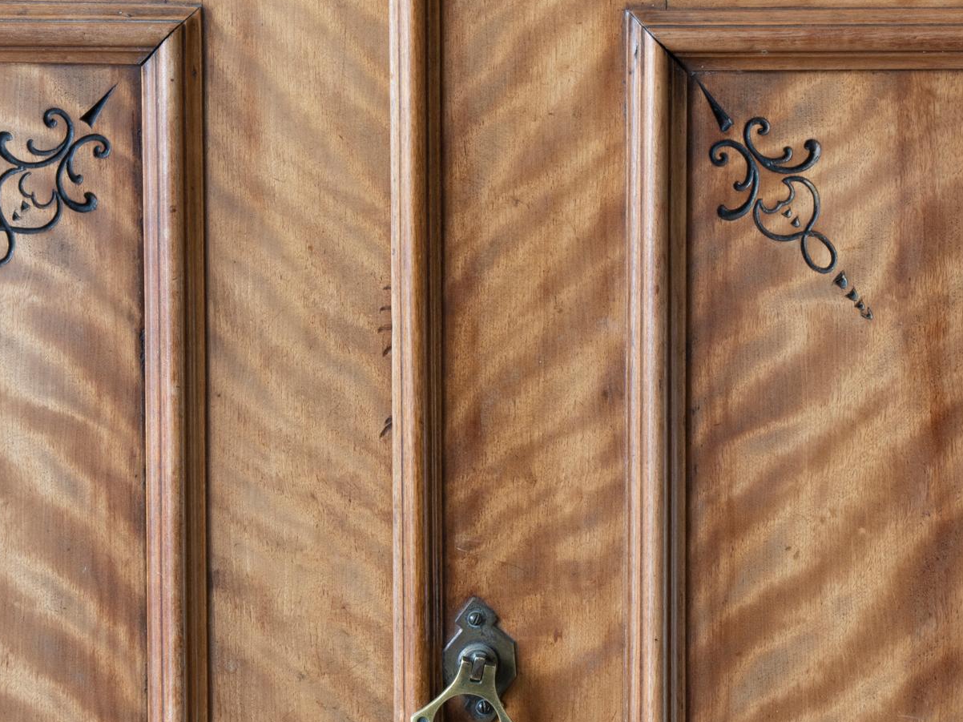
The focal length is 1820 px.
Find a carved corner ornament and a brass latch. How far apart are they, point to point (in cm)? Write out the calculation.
Carved corner ornament: at (790, 201), depth ≈ 62.9 cm
Brass latch: at (474, 695), depth ≈ 62.1 cm
Offset across the image ≈ 20.1 cm
Depth offset = 62.9 − 62.1 = 0.8 cm
Total distance = √(offset across the image² + depth offset²) = √(20.1² + 0.8²) = 20.1 cm
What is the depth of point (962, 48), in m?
0.624
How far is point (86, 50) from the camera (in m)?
0.625
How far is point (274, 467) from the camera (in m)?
0.633
